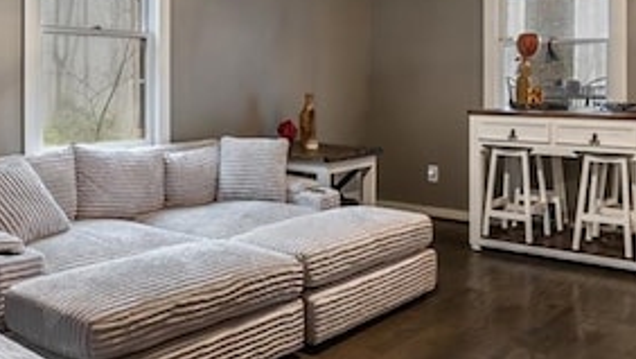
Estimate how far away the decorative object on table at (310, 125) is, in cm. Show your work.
Opposite edges: (306, 93), (309, 151)
Physical span ≈ 40.3 cm
Span in pixels = √((309 − 306)² + (151 − 93)²) = 58 px
Focal length ≈ 670 px
Depth = focal length × physical span / span in pixels = 670 × 40.3 / 58 = 465.5 cm
